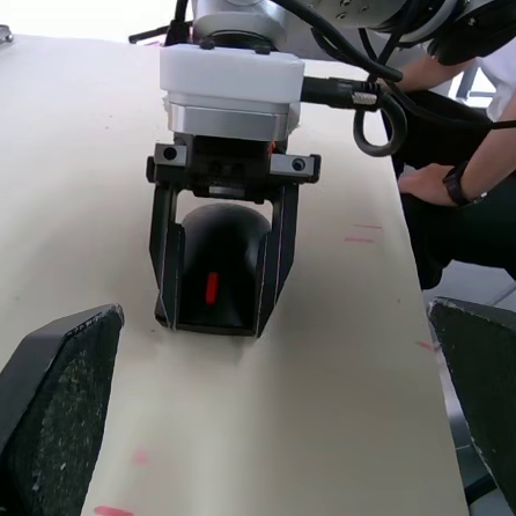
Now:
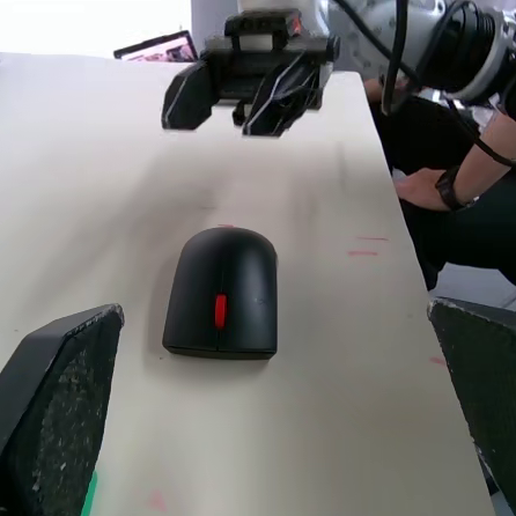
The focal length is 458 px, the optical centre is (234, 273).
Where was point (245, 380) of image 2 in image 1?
[234, 354]
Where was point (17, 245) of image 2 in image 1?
[23, 220]
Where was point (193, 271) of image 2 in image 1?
[189, 248]
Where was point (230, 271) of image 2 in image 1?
[225, 250]
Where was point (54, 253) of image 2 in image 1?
[58, 229]
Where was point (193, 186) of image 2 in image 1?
hidden
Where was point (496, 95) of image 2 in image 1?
moved
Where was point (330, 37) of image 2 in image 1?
moved
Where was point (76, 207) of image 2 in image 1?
[82, 186]
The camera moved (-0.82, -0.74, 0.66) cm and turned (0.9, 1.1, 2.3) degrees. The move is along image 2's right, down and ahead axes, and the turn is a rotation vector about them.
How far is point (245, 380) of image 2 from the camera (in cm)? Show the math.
Same point in image 1: (234, 354)
Lens distortion: small
Corrected for the turn = (234, 354) rotated by (-0.9, -1.1, -2.3) degrees = (229, 362)
Disparity in y = 362 - 380 = -18 px
Pixels from centre = 362 - 273 = 89 px
Depth = (focal length * move down - pixels from centre * move ahead) / disparity = (458 * (-0.74) - 89 * 0.66) / (-18) = (-338.92 - 58.74) / (-18) = -397.66 / (-18) = 22.1 cm
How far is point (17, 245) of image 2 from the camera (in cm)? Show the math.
Same point in image 1: (23, 220)
Lens distortion: small
Corrected for the turn = (23, 220) rotated by (-0.9, -1.1, -2.3) degrees = (11, 236)
Disparity in y = 236 - 245 = -9 px, too small to triangulate
Depth by eye ≈ 31.2 cm
